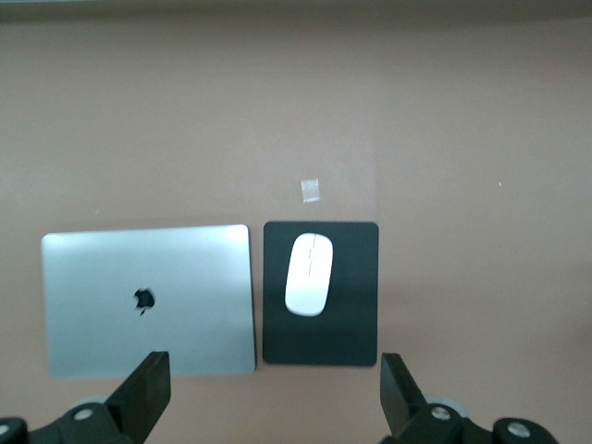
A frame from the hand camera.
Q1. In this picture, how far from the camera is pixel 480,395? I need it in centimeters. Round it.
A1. 51 centimeters

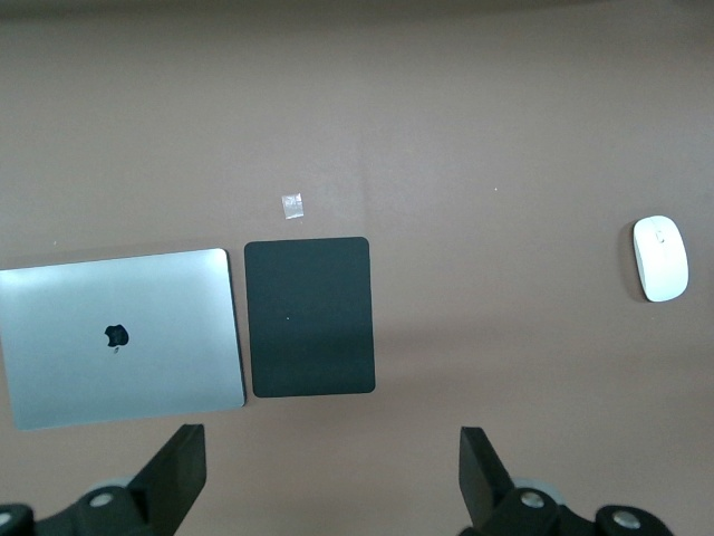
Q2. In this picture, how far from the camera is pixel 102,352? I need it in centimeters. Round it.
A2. 56 centimeters

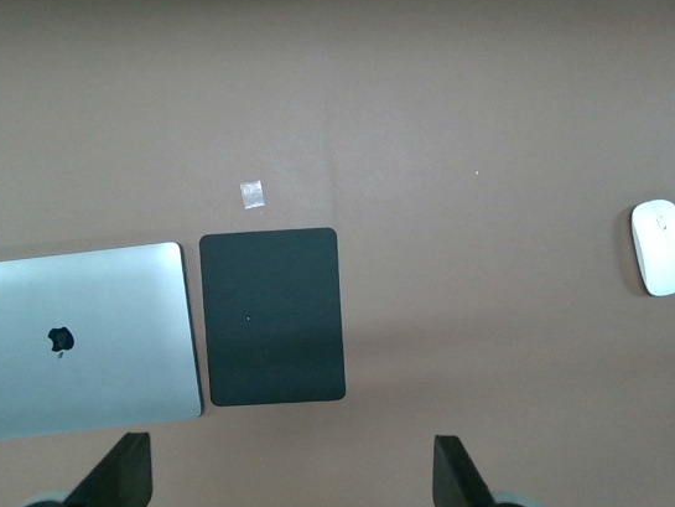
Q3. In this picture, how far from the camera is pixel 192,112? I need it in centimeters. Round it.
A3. 56 centimeters

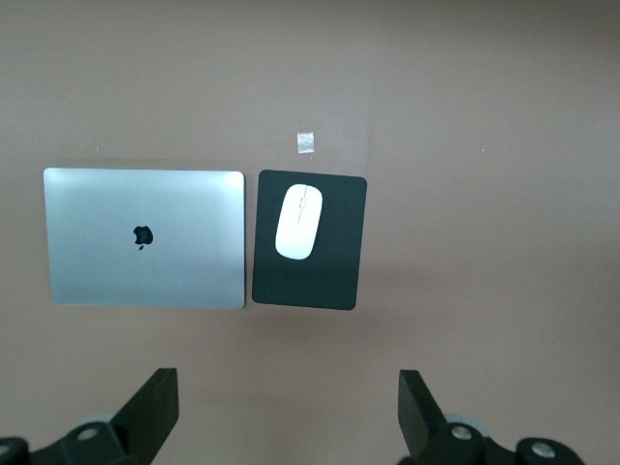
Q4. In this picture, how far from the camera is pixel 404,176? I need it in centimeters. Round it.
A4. 56 centimeters

